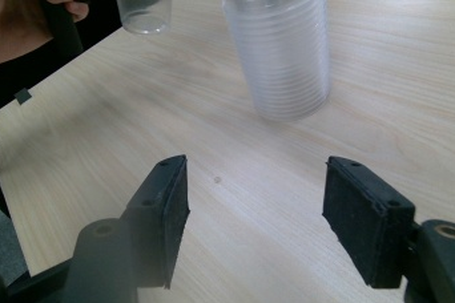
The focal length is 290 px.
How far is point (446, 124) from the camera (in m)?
0.197
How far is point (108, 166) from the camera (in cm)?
27.9
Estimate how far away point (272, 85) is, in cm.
22.0
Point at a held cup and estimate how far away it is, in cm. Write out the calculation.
Pixel: (144, 15)
Opposite edges: (120, 17), (169, 17)
Apparent span = 169 - 120 = 49 px
True span ≈ 4.6 cm
Depth = focal length * true span / apparent span = 290 * 4.6 / 49 = 27.2 cm
